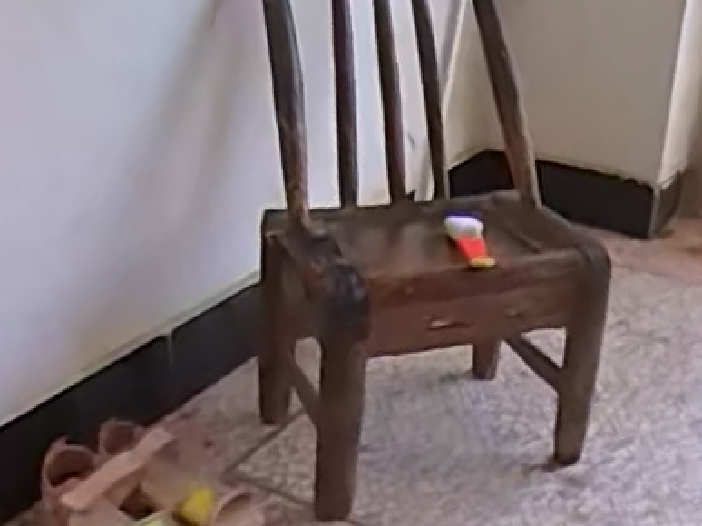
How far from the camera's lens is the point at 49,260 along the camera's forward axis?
131.0 cm

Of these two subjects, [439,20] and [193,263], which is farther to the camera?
[439,20]

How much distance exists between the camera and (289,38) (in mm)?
1539

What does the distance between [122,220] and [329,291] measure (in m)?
0.277

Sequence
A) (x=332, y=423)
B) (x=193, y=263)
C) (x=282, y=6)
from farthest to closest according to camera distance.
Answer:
1. (x=282, y=6)
2. (x=193, y=263)
3. (x=332, y=423)

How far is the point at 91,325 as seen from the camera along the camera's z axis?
137.8 cm

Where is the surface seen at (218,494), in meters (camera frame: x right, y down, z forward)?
(-0.151, 0.266, 1.248)

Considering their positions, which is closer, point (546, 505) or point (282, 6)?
point (546, 505)

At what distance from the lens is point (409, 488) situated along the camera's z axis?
135.6 cm

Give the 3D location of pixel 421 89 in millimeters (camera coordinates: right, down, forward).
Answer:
(111, -272, 1661)

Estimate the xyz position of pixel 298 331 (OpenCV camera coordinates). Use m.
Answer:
(-0.070, 0.091, 1.448)

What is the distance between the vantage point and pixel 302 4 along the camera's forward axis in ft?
5.009

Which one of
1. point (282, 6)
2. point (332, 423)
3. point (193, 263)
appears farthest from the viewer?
point (282, 6)

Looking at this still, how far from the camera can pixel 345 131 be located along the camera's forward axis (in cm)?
153.4

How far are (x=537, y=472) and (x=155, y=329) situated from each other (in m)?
0.537

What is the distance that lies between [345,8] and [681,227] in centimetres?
102.8

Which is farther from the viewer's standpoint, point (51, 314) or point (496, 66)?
point (496, 66)

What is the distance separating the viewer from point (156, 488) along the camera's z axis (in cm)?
133.8

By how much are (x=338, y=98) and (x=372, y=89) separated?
56mm

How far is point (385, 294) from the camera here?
1.215m

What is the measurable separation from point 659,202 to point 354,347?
1170mm

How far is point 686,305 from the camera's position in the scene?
6.175 ft

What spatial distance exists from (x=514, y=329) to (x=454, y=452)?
0.206m
